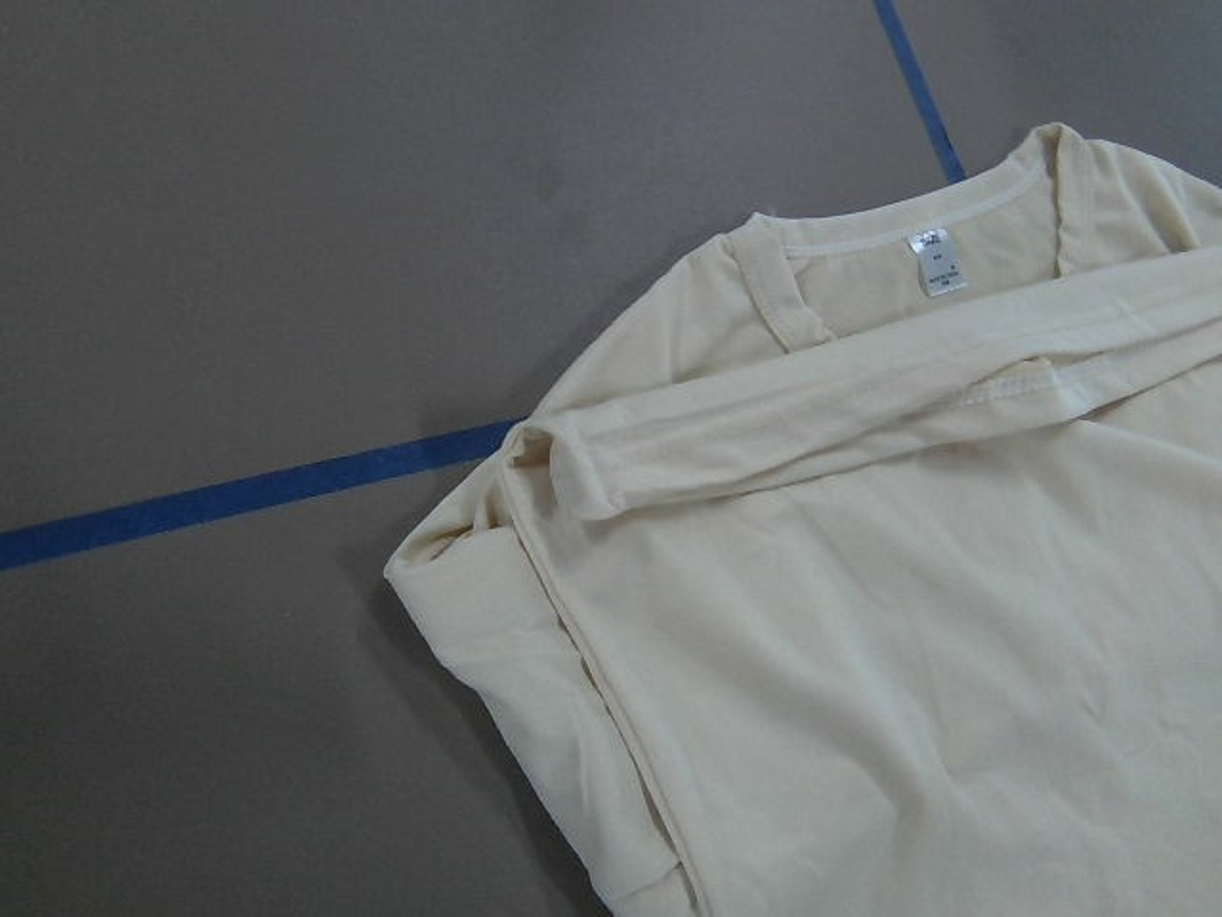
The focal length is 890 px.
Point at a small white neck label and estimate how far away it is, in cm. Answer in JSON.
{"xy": [936, 247], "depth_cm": 35.9}
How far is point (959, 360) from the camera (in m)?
0.32
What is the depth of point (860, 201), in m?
0.35
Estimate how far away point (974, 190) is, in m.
0.37
